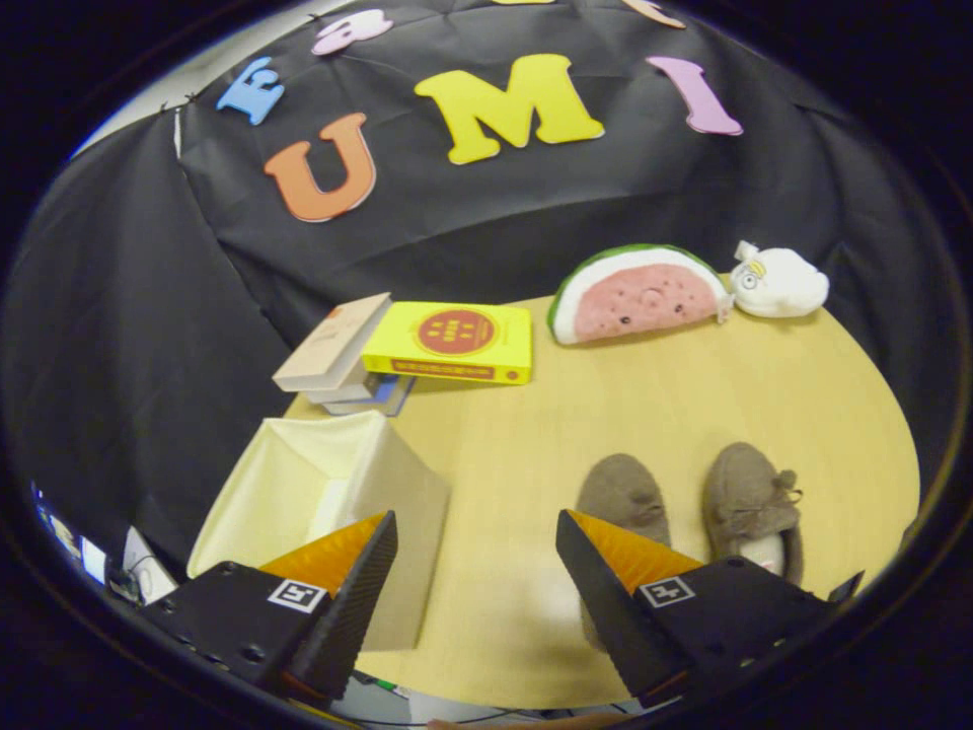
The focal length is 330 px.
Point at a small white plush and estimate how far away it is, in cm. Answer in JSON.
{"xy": [757, 285], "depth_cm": 38.7}
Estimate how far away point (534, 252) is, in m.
0.730
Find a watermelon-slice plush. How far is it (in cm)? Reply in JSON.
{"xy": [645, 287], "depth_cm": 44.0}
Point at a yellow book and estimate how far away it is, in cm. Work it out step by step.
Position in the image: (438, 341)
Endpoints: (371, 336), (531, 346)
Apparent span = sqrt((531 - 371)^2 + (346 - 336)^2) = 160 px
Real span: about 26.7 cm
Depth = focal length * real span / apparent span = 330 * 26.7 / 160 = 55.1 cm
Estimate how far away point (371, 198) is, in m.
0.672
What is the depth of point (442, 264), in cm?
77.6
